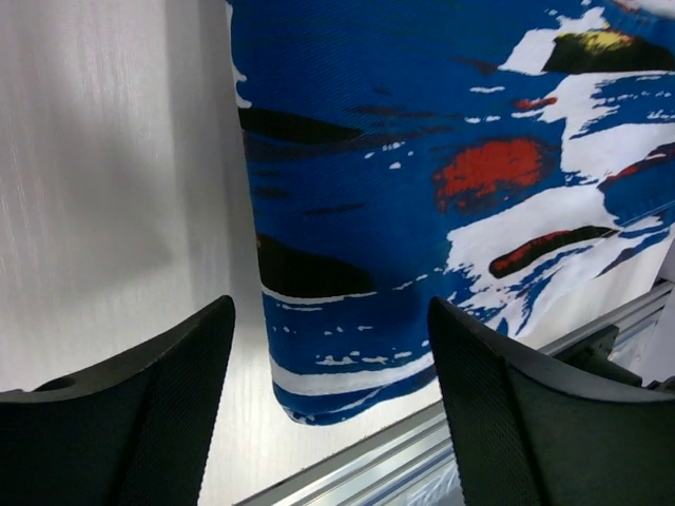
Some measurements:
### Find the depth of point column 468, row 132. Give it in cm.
18.9 cm

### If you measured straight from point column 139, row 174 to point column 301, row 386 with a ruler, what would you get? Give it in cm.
10.2 cm

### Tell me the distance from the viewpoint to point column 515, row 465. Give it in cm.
7.9 cm

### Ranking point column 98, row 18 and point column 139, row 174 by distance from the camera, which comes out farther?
point column 139, row 174

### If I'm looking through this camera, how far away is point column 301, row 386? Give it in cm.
17.0 cm

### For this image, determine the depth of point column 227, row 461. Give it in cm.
22.3 cm

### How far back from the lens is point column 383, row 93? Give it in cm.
14.7 cm

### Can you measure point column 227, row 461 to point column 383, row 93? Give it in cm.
20.1 cm

